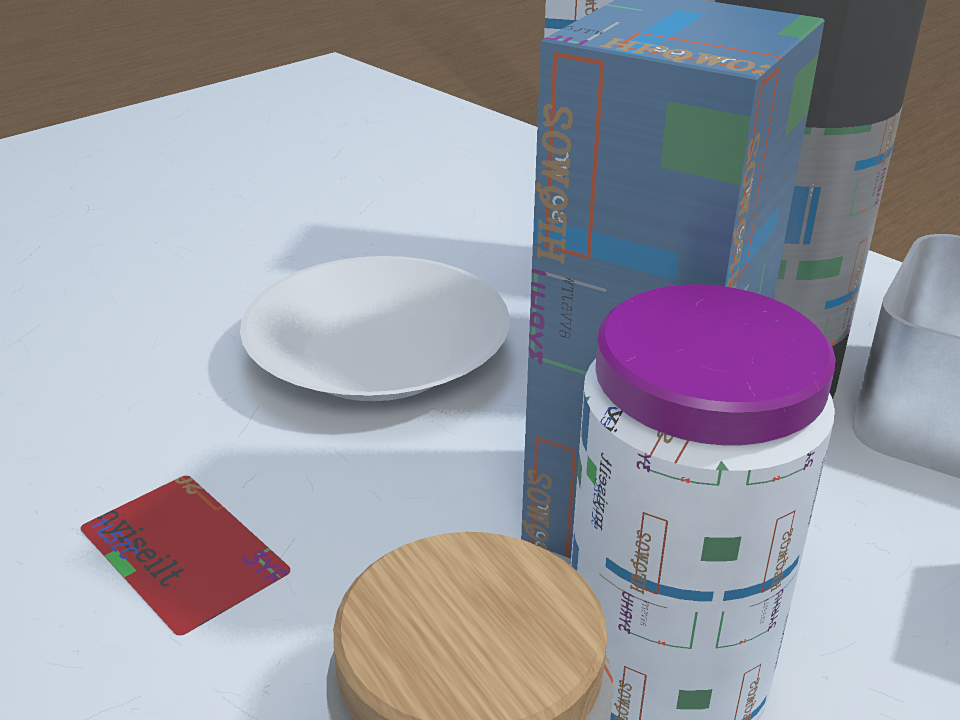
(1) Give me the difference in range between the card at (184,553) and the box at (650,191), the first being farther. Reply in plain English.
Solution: About 10.4 centimeters further away.
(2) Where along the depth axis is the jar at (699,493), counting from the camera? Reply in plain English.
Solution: The camera is 30.7 centimeters from the jar at (699,493).
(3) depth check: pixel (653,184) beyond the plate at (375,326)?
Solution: No.
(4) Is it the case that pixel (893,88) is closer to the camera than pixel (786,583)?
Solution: No.
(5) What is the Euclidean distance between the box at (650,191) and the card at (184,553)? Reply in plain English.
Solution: Looks like 25.1 centimeters.
